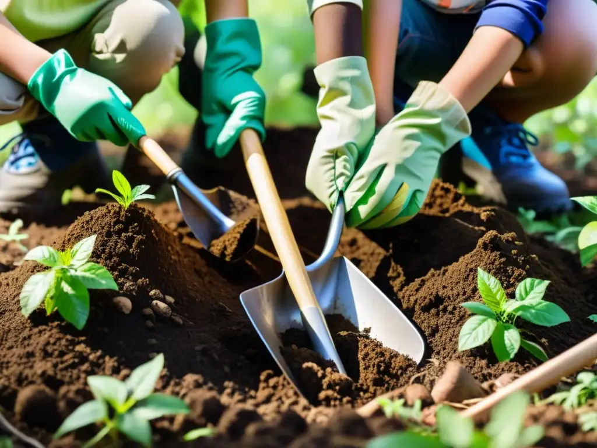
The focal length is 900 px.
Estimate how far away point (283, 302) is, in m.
1.034
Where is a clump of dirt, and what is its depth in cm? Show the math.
Pixel: (235, 240)
Edge pixels: (216, 256), (258, 223)
Span in the image = sqrt((258 - 216)^2 + (256 - 223)^2) = 53 px
Physical span ≈ 6.8 cm
Distance = focal length * physical span / span in the image = 900 * 6.8 / 53 = 115.5 cm
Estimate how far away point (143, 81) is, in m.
1.271
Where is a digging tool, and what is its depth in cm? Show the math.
Pixel: (332, 300)
Edge pixels: (242, 293), (416, 329)
Span in the image = sqrt((416 - 242)^2 + (329 - 293)^2) = 178 px
Physical span ≈ 20.3 cm
Distance = focal length * physical span / span in the image = 900 * 20.3 / 178 = 102.6 cm
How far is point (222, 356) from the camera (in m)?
0.939
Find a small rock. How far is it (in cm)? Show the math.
Pixel: (456, 385)
Edge pixels: (433, 387), (480, 384)
Span in the image = sqrt((480 - 433)^2 + (387 - 384)^2) = 47 px
Physical span ≈ 4.5 cm
Distance = focal length * physical span / span in the image = 900 * 4.5 / 47 = 86.2 cm
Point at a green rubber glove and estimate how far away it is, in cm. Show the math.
Pixel: (341, 125)
Edge pixels: (327, 207), (353, 56)
Span in the image = sqrt((353 - 327)^2 + (207 - 56)^2) = 153 px
Physical span ≈ 19.5 cm
Distance = focal length * physical span / span in the image = 900 * 19.5 / 153 = 114.7 cm
